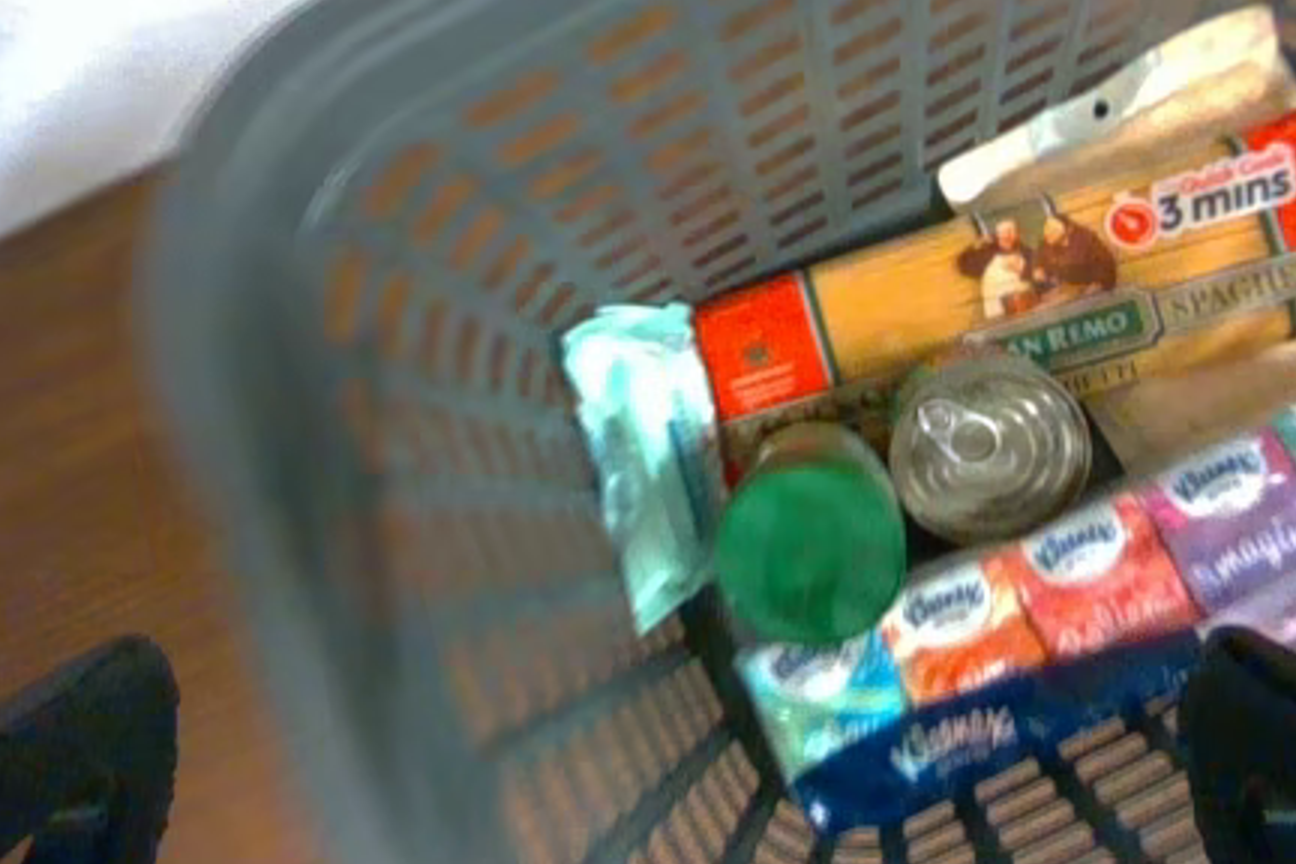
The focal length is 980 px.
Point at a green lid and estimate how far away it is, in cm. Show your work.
Position in the image: (811, 547)
Edge pixels: (718, 552), (904, 552)
Size in pixels = 904 - 718 = 186 px
True size ~ 6.4 cm
Distance from the camera = focal length * true size / size in pixels = 980 * 6.4 / 186 = 33.7 cm
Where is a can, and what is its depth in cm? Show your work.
Position in the image: (991, 451)
Edge pixels: (892, 444), (1090, 444)
Size in pixels = 1090 - 892 = 198 px
True size ~ 7.4 cm
Distance from the camera = focal length * true size / size in pixels = 980 * 7.4 / 198 = 36.6 cm
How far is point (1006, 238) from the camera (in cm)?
39.7
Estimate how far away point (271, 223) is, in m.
0.227
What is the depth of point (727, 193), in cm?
36.3
